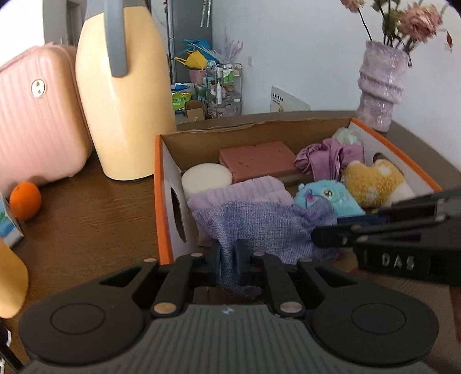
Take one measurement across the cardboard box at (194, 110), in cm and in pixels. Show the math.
Physical span ~ 17.6 cm
Endpoints: (185, 111), (204, 110)
Apparent span = sqrt((204 - 185)**2 + (111 - 110)**2) = 19 px
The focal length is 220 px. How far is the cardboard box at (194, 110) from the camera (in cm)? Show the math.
Distance = focal length * physical span / apparent span = 220 * 17.6 / 19 = 203.8 cm
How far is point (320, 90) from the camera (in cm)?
92.8
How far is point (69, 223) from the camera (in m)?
0.24
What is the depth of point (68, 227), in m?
0.23
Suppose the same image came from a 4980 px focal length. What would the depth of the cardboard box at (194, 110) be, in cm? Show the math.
Distance = focal length * physical span / apparent span = 4980 * 17.6 / 19 = 4613.1 cm
